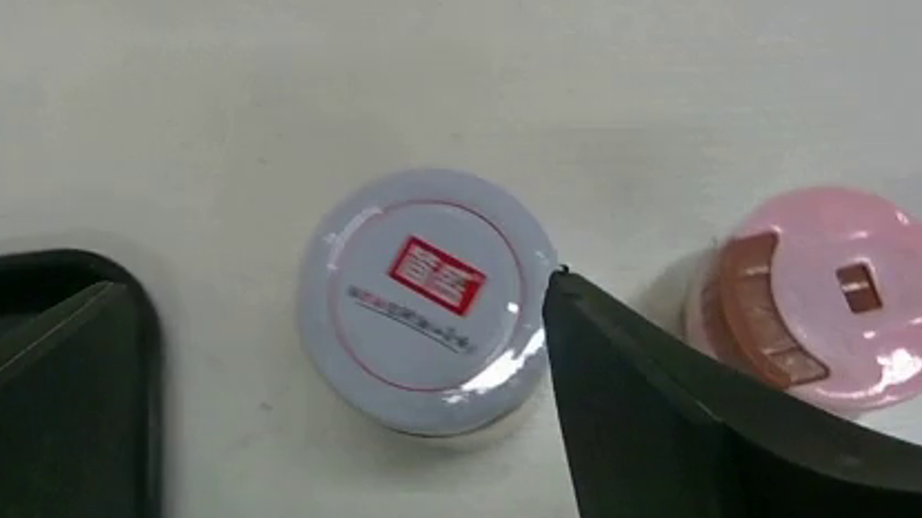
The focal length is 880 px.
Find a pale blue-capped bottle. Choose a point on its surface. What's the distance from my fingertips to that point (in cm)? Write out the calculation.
Where the fingertips would meet: at (336, 299), depth: about 14.9 cm
Pale blue-capped bottle: at (425, 301), depth: about 19.8 cm
Forward = object depth - fingertip depth = 19.8 - 14.9 = 4.9 cm
Right of the fingertips: about 1.8 cm
Down from the fingertips: about 0.7 cm
Distance = sqrt(forward^2 + right^2 + down^2) = sqrt(4.9^2 + 1.8^2 + 0.7^2) = 5.3 cm
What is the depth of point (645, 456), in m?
0.10
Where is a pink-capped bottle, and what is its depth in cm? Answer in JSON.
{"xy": [825, 307], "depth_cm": 17.4}
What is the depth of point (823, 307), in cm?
17.4
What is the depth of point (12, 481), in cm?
9.9
